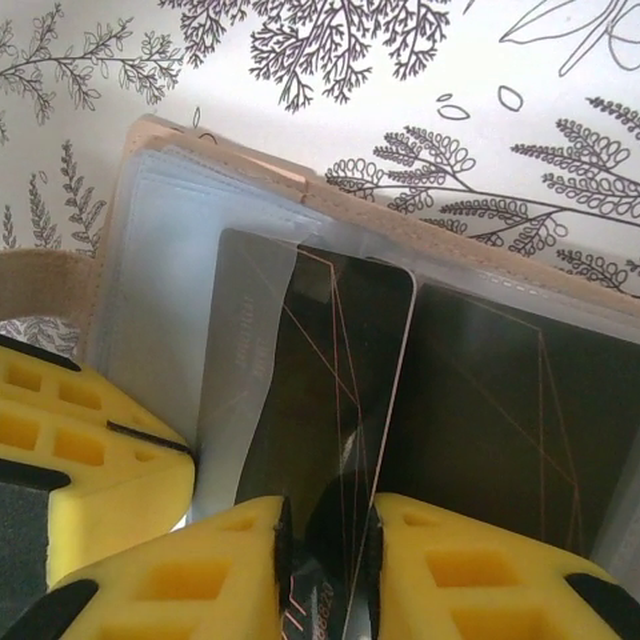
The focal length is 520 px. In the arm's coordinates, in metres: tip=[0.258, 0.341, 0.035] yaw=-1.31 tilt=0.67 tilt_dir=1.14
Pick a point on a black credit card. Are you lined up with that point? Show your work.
Black credit card: pixel (332, 387)
Where the gripper would land if lowered vertically: (329, 516)
Error right in the image: about 0.001 m
Error up in the image: about 0.024 m
Image right, in the arm's axes = (cos(yaw), sin(yaw)) = (cos(-1.31), sin(-1.31)) = (0.258, -0.966)
Image up, in the arm's axes = (-sin(yaw), cos(yaw)) = (0.966, 0.258)
Move = error right * image right + error up * image up = 0.001 * (0.258, -0.966) + 0.024 * (0.966, 0.258) = (0.023, 0.005) m
New position = tip + move = (0.258, 0.341) + (0.023, 0.005) = (0.281, 0.346) m
Distance to move = sqrt(0.023^2 + 0.005^2) = 0.024 m
Lined up (within 0.02 m)? 0.024 >= 0.02, so no
